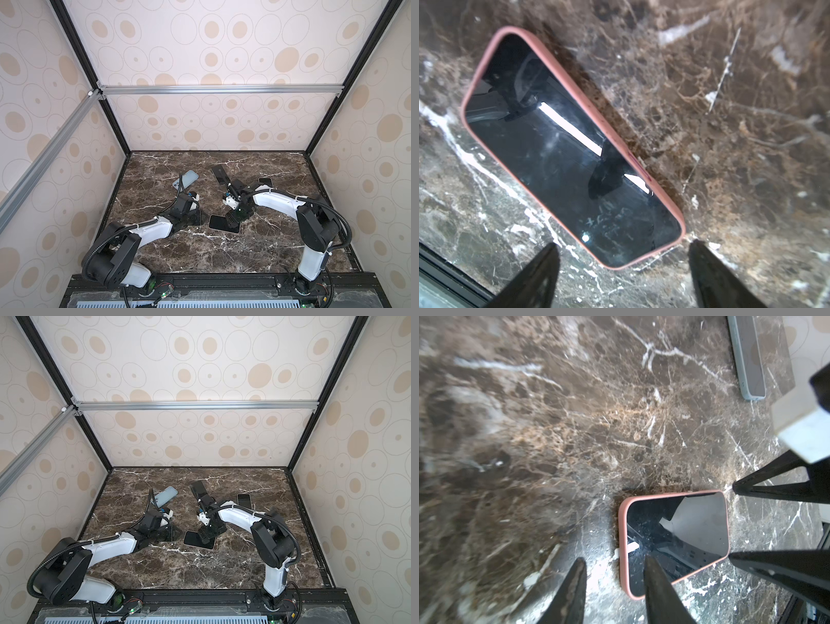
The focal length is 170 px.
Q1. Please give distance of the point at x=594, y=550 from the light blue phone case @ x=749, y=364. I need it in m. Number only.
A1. 0.358

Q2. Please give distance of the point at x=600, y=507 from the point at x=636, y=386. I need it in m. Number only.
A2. 0.112

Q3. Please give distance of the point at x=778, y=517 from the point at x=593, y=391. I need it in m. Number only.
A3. 0.384

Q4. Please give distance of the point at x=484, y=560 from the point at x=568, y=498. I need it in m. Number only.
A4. 0.056

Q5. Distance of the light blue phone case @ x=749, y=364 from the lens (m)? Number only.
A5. 0.296

